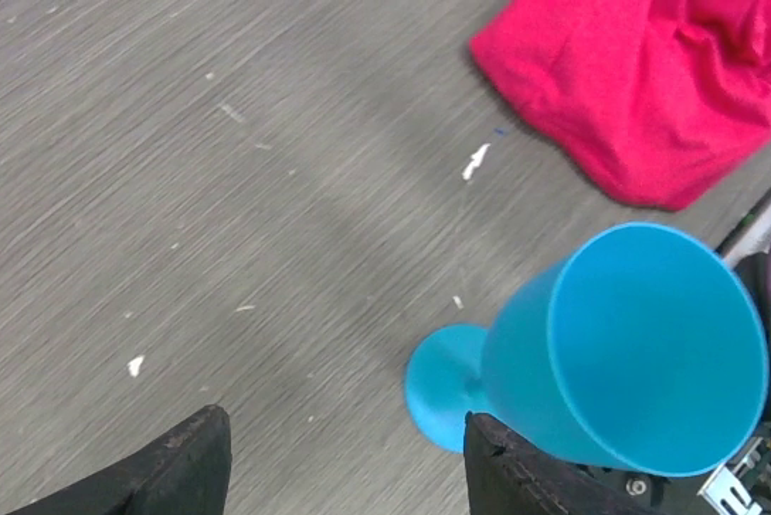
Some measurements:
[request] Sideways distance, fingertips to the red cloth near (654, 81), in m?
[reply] 0.182 m to the right
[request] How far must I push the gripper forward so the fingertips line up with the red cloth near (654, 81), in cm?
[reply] 27.2 cm
